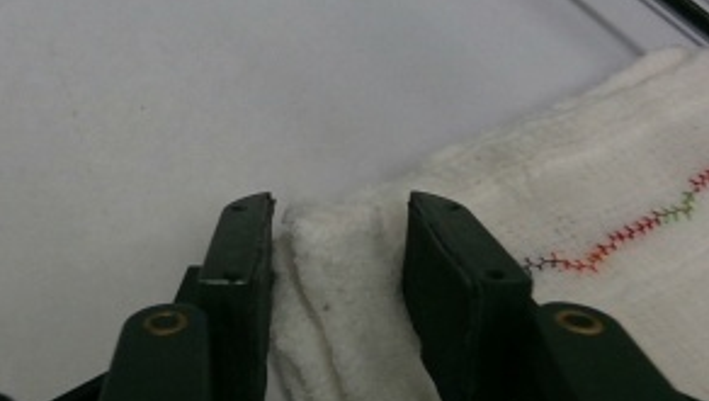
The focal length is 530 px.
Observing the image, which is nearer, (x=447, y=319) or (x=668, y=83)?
(x=447, y=319)

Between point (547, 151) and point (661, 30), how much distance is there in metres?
0.079

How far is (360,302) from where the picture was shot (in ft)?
0.306

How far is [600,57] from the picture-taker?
162 mm

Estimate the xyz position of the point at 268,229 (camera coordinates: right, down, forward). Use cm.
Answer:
(-1.5, 0.5, 9.1)

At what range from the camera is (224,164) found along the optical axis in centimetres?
12.1

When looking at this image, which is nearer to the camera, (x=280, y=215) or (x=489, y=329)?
(x=489, y=329)

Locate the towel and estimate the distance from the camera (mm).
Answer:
(559, 202), 119 mm

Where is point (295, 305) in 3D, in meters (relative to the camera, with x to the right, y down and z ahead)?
(-0.011, 0.019, 0.093)

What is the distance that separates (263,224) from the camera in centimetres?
8.6

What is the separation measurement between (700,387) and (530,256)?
3.8 cm

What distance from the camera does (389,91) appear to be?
0.140 metres

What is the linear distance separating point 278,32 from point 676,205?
10.4cm

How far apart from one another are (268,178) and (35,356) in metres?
0.060

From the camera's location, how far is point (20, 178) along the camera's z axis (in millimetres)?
108

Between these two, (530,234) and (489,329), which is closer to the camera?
(489,329)

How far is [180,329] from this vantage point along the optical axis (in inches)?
2.45

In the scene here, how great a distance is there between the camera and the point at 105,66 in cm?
12.5
